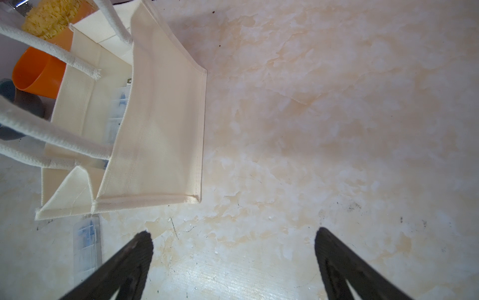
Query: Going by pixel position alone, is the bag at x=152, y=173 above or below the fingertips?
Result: above
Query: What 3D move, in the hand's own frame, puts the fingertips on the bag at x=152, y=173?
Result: 10.2 centimetres to the left, 3.3 centimetres down, 10.7 centimetres forward
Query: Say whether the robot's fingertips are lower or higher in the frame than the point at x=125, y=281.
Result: higher
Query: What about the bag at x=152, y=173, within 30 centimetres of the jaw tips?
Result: yes
